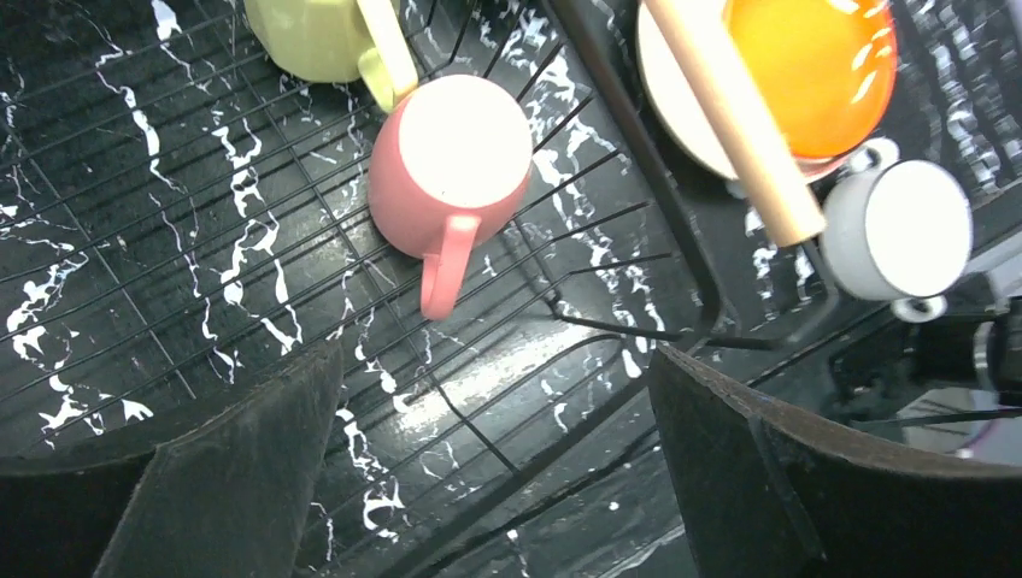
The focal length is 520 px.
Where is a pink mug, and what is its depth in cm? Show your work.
Pixel: (452, 149)
Edge pixels: (374, 145), (502, 227)
Size in the image = √((502 - 374)² + (227 - 145)²) = 152 px
Actual size ≈ 6.9 cm
Distance from the camera = focal length · actual size / size in the image = 520 · 6.9 / 152 = 23.6 cm
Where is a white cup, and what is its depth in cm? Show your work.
Pixel: (896, 240)
Edge pixels: (827, 196), (965, 263)
Size in the image = √((965 - 827)² + (263 - 196)²) = 153 px
Actual size ≈ 11.5 cm
Distance from the camera = focal length · actual size / size in the image = 520 · 11.5 / 153 = 39.1 cm
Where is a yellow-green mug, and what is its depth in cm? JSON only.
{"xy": [332, 41], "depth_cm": 26.3}
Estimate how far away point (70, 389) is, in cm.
28.7
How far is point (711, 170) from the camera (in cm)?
36.9
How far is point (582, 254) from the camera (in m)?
0.38
